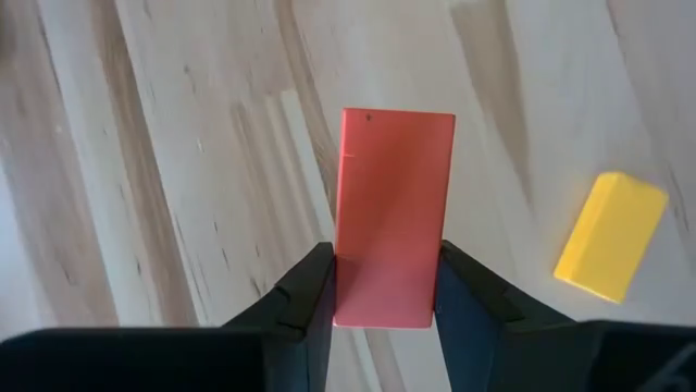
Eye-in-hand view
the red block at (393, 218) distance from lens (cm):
9.3
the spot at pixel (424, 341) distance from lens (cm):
18.8
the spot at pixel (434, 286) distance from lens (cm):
9.4
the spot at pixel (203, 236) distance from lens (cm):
19.4
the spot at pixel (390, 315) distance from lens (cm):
9.7
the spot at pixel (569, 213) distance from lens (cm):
18.7
